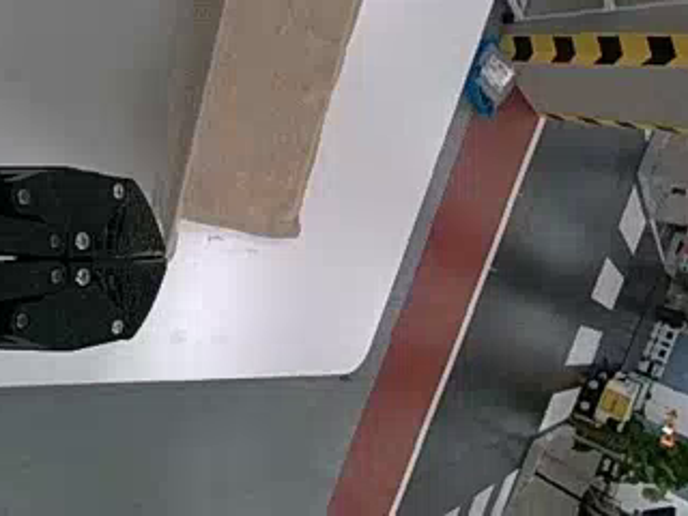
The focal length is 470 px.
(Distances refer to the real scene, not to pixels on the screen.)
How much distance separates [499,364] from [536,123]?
2.011 meters

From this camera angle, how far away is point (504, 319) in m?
3.695

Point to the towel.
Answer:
(261, 130)

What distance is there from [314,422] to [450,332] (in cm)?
121.4

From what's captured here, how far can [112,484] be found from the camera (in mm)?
1361

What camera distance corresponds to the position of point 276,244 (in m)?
0.473

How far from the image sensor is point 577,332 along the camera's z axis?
6055 millimetres

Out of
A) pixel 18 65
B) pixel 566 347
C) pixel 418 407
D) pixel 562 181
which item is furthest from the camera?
pixel 566 347

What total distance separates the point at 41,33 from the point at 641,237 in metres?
8.903

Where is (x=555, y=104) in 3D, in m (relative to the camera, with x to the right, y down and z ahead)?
(1.185, -0.865, 2.668)

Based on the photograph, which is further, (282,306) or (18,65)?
(282,306)

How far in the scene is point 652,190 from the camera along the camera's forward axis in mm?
6436

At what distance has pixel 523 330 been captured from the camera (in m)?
4.195

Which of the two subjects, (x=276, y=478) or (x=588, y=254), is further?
(x=588, y=254)

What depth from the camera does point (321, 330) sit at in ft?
1.873

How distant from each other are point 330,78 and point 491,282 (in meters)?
3.016

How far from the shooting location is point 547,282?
14.112 ft

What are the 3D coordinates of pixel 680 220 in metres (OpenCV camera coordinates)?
(5.103, -0.574, 7.302)
